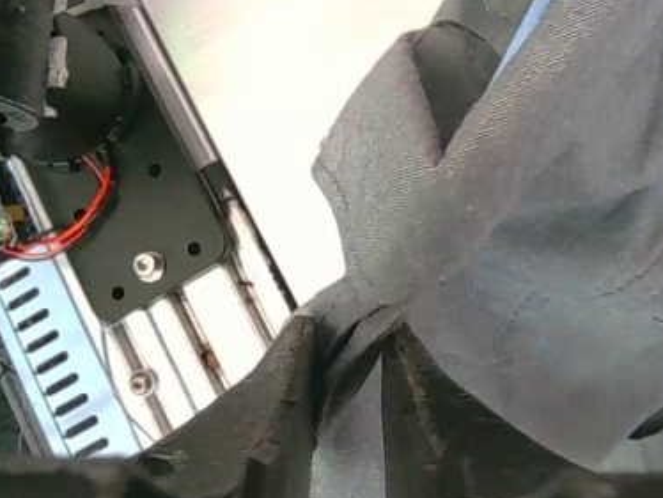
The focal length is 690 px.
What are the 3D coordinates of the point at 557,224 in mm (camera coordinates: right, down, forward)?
(67, -7, 204)

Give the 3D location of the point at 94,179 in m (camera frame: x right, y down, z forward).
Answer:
(-0.108, -0.031, 0.319)

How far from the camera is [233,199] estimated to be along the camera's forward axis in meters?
0.314

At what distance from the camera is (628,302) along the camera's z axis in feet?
0.715

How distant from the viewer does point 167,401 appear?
314mm

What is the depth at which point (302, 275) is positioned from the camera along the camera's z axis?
1.003 feet

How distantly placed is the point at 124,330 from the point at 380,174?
22.0cm

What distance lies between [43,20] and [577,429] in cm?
22.6

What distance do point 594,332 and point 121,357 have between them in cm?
20.5

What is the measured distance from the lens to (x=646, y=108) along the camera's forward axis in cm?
19.0

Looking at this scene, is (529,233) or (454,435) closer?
(454,435)

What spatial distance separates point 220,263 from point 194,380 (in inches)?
2.13

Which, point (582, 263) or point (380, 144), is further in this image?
point (582, 263)

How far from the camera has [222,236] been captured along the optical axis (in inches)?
12.06

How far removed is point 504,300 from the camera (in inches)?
8.49

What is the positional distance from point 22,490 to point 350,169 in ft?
0.370

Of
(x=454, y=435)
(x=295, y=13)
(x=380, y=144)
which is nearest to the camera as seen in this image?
(x=454, y=435)

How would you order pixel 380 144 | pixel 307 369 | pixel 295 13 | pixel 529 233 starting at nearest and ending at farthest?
pixel 307 369, pixel 380 144, pixel 529 233, pixel 295 13

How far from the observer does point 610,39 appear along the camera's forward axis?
4.81 inches

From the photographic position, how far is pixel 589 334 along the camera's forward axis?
9.09 inches

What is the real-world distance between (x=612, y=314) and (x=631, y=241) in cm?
2.9

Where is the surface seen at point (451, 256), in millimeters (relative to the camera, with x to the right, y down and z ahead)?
(22, 1, 125)

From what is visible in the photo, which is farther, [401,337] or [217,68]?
[217,68]
